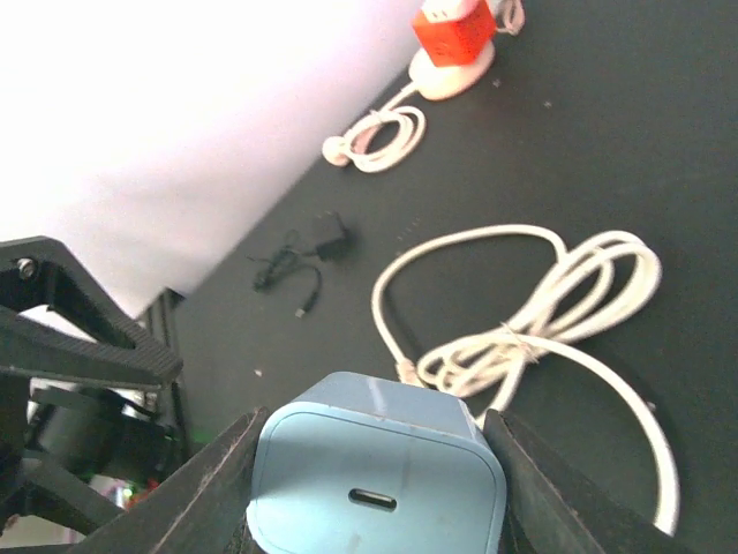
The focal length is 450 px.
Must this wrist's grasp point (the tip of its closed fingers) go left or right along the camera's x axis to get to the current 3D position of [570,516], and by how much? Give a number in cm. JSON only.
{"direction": "right", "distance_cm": 2.3}

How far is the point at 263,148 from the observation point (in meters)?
0.698

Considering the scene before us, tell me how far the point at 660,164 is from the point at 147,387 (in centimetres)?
36.8

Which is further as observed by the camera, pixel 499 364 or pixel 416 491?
pixel 499 364

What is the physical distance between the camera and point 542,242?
0.361 metres

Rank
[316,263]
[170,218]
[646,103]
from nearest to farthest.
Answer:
1. [646,103]
2. [316,263]
3. [170,218]

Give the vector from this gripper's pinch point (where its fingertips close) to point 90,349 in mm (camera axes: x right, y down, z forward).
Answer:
(-84, -12, 37)

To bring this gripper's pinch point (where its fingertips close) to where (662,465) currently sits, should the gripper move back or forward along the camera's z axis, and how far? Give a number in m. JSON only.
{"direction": "forward", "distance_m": 0.137}

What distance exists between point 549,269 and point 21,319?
32.5cm

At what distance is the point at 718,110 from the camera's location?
0.329m

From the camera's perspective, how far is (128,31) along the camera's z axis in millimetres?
554

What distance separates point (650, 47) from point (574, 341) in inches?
11.21

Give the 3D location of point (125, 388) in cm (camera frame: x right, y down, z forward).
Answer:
(-7.3, 3.4, 13.7)

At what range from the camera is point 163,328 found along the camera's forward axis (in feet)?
2.226

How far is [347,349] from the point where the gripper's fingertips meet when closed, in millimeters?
337

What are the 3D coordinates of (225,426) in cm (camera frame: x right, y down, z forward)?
(-14.9, 15.8, 48.1)

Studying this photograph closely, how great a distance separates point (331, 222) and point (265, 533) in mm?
441

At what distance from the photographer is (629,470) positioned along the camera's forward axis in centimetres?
25.2

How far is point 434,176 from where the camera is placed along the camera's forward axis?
1.585 ft

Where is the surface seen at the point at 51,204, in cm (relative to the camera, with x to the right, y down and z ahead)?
(-43.3, -10.2, 61.7)

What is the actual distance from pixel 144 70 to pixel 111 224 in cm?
22.5

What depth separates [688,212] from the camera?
30.4 cm

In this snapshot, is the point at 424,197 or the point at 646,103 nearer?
the point at 646,103

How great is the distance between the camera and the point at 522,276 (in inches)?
14.04

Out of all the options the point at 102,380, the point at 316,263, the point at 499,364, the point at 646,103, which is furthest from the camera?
the point at 316,263

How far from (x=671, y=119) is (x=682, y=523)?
287mm

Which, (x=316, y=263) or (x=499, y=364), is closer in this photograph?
(x=499, y=364)
